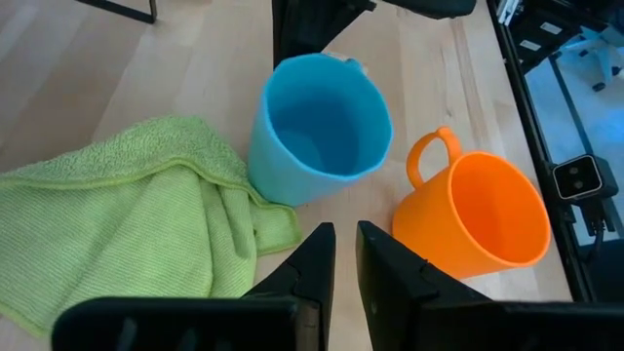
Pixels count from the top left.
**If the blue mug at (317,127) is handed over to where the small orange handled mug at (479,214) sits, which way does it travel in the image, right or left?**
Right

**Which way does the blue mug at (317,127) slide in the picture if it's pulled away from the small orange handled mug at (479,214), left or right?**
Left

**If the two vertical halves of the frame changed places, would the part of the cloth at (128,229) be found to the left of the centre line?**
No

